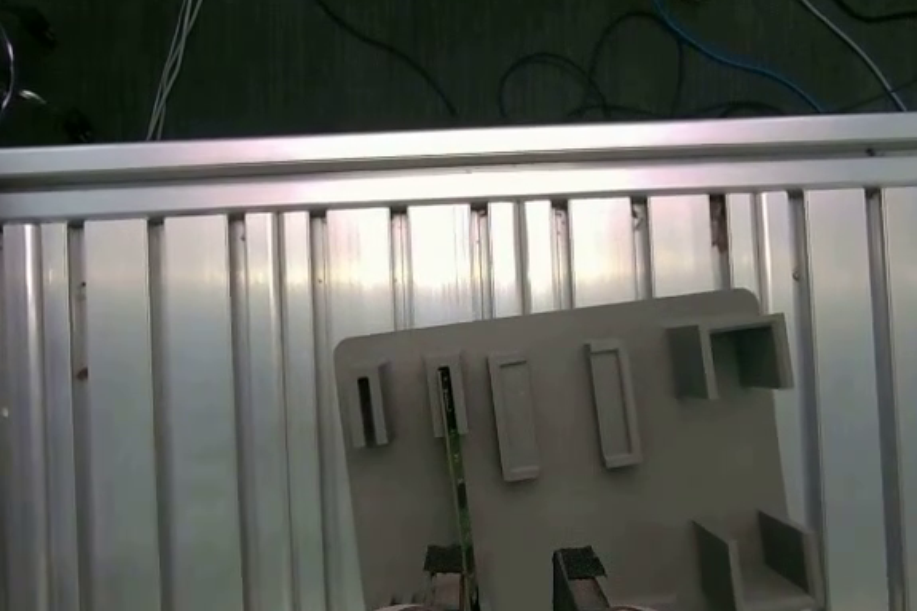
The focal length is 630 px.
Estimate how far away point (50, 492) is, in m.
0.30
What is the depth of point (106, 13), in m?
1.17
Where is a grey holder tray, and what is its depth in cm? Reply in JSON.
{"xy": [619, 426], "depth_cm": 29.3}
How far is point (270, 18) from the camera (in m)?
1.16
